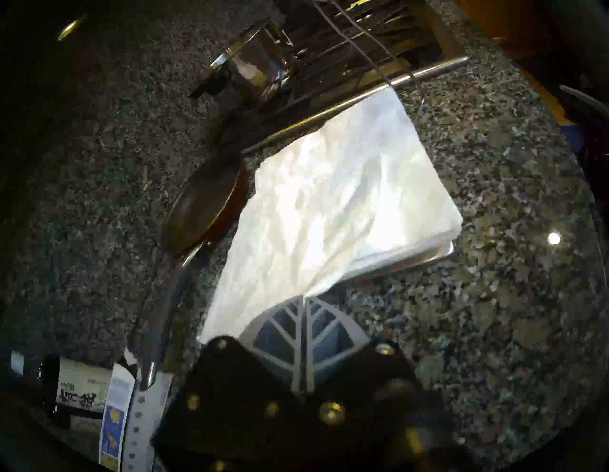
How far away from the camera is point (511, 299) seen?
0.416 ft

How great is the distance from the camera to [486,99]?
0.651ft

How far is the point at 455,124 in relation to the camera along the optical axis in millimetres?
208

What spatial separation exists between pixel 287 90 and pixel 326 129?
23.3 centimetres

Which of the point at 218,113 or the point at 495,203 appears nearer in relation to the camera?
the point at 495,203

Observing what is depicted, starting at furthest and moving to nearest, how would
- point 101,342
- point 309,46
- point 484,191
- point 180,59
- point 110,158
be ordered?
point 180,59 → point 309,46 → point 110,158 → point 101,342 → point 484,191

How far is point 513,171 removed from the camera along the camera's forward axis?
0.516ft

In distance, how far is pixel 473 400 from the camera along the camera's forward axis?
0.114 meters

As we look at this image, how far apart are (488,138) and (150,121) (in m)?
0.595

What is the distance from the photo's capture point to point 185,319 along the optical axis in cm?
31.3

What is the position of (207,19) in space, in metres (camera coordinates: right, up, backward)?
(-0.304, 0.686, -0.589)

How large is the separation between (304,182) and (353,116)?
80 mm

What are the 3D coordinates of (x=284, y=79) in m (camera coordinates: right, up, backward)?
(-0.037, 0.299, -0.412)

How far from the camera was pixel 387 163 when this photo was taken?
170 mm

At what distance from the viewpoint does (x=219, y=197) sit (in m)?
0.396

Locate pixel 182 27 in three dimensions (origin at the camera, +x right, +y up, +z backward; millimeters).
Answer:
(-340, 586, -517)

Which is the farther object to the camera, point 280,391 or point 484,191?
point 484,191

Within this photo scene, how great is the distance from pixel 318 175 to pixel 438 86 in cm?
19.3

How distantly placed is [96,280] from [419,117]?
0.544 metres

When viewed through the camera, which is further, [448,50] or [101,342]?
[101,342]

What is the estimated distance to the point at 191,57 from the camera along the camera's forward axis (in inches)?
21.45

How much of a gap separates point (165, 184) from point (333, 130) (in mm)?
416

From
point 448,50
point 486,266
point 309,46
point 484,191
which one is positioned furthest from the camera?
point 309,46
